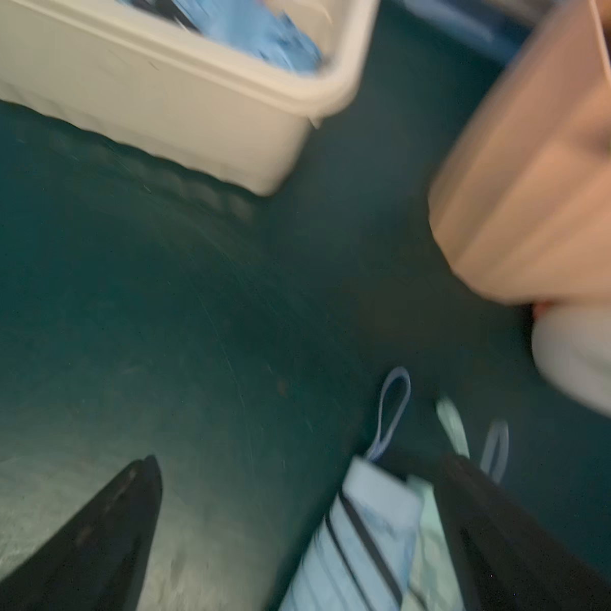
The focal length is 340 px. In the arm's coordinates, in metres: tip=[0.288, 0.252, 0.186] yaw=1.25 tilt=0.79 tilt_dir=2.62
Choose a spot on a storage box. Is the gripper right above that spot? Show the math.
Storage box: at (94, 62)
Going straight down, the gripper lands at: (249, 437)
Error right in the picture ≈ -0.110 m
Error up in the picture ≈ 0.206 m
Picture right, in the arm's axes = (cos(yaw), sin(yaw)) = (cos(1.25), sin(1.25)) = (0.315, 0.949)
Picture up, in the arm's axes = (-sin(yaw), cos(yaw)) = (-0.949, 0.315)
Move = error right * picture right + error up * picture up = -0.110 * (0.315, 0.949) + 0.206 * (-0.949, 0.315) = (-0.230, -0.039) m
New position = tip + move = (0.288, 0.252) + (-0.230, -0.039) = (0.058, 0.213) m
Length of the move = sqrt((-0.230)^2 + (-0.039)^2) = 0.233 m
Lined up (within 0.02 m)? 0.233 >= 0.02, so no
